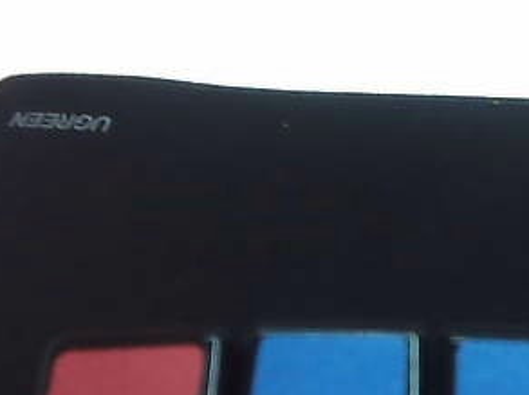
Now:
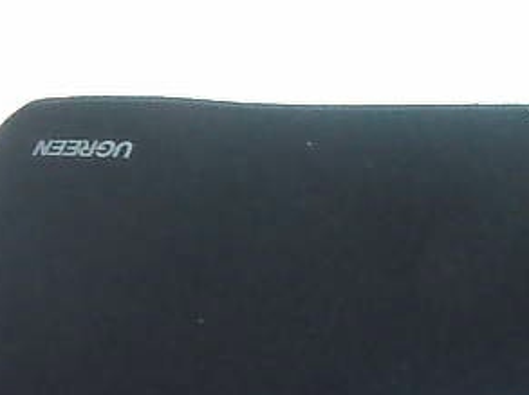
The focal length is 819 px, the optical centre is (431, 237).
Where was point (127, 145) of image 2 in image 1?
[105, 119]
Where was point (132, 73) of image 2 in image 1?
[111, 54]
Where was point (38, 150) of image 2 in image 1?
[15, 122]
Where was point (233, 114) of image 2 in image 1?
[214, 95]
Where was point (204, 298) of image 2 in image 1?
[183, 263]
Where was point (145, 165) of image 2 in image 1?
[123, 138]
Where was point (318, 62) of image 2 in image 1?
[298, 51]
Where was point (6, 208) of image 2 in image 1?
out of view
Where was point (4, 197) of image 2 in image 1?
out of view
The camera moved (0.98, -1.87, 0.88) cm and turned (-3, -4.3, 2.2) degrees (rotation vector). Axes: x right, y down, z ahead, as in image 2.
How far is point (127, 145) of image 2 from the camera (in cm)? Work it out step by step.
Match in image 1: (105, 119)
Lens distortion: small
Corrected for the turn = (105, 119) rotated by (3, 4.3, -2.2) degrees = (167, 90)
Parallax in y = 90 − 145 = -55 px
Pixels from centre = 90 − 237 = -147 px
Depth = (focal length × move down − pixels from centre × move ahead) ÷ parallax = (819 × (-1.87) − (-147) × 0.88) ÷ (-55) = (-1531.53 − (-129.36)) ÷ (-55) = -1402.17 ÷ (-55) = 25.5 cm
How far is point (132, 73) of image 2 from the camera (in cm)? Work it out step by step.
Match in image 1: (111, 54)
Lens distortion: small
Corrected for the turn = (111, 54) rotated by (3, 4.3, -2.2) degrees = (169, 25)
Parallax in y = 25 − 73 = -48 px
Pixels from centre = 25 − 237 = -212 px
Depth = (focal length × move down − pixels from centre × move ahead) ÷ parallax = (819 × (-1.87) − (-212) × 0.88) ÷ (-48) = (-1531.53 − (-186.56)) ÷ (-48) = -1344.97 ÷ (-48) = 28.0 cm
